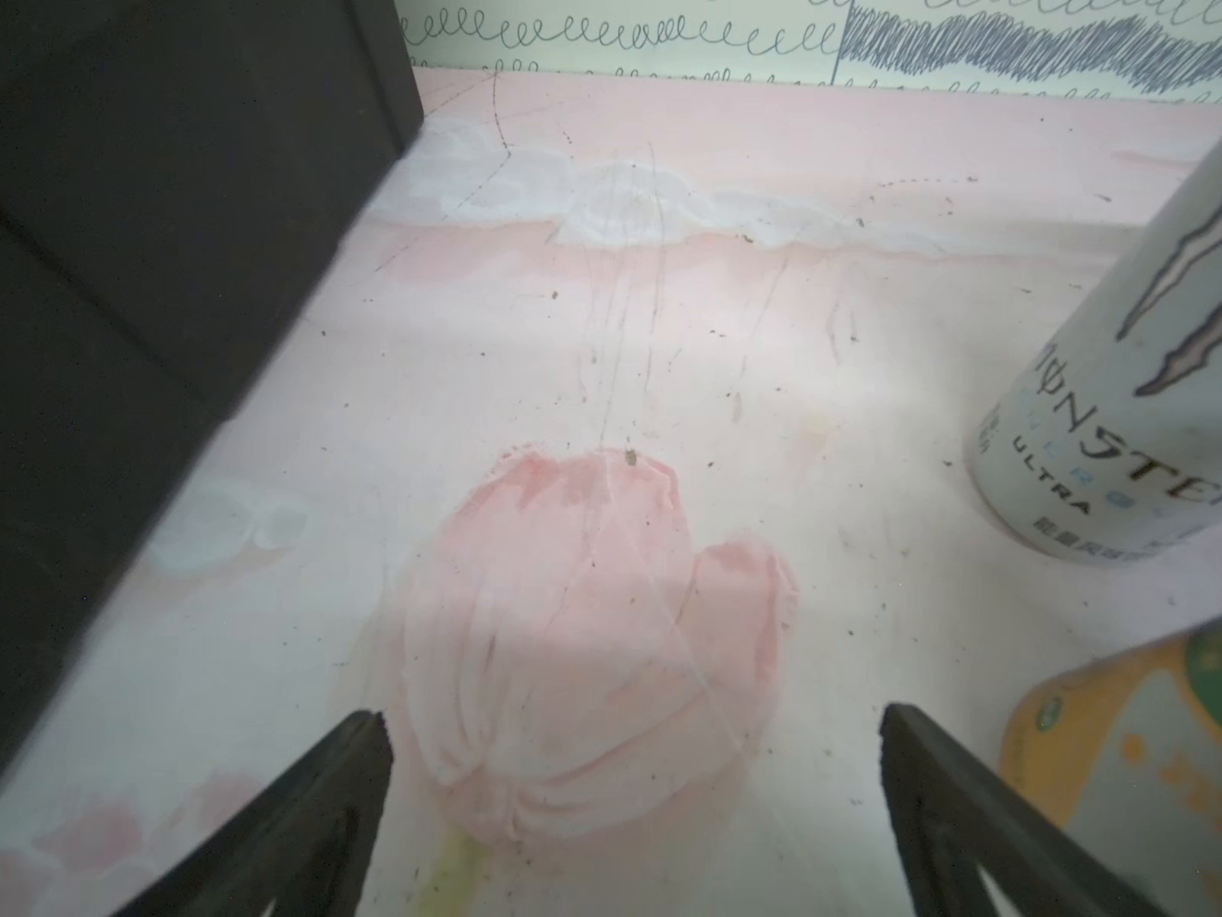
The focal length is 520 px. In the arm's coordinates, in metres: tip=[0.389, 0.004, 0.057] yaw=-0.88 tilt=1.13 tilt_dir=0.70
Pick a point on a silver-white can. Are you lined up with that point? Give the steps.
Silver-white can: pixel (1200, 387)
Spot straight below the gripper: (638, 773)
Offset right in the image ~ 0.117 m
Offset up in the image ~ 0.055 m
Image right, in the arm's axes = (cos(yaw), sin(yaw)) = (cos(-0.88), sin(-0.88)) = (0.637, -0.771)
Image up, in the arm's axes = (-sin(yaw), cos(yaw)) = (0.771, 0.637)
Move = offset right * image right + offset up * image up = 0.117 * (0.637, -0.771) + 0.055 * (0.771, 0.637) = (0.117, -0.055) m
Target = tip + move = (0.389, 0.004) + (0.117, -0.055) = (0.506, -0.051) m
Length of the move = sqrt(0.117**2 + (-0.055)**2) = 0.129 m
Lined up (within 0.02 m)? 0.129 >= 0.02, so no
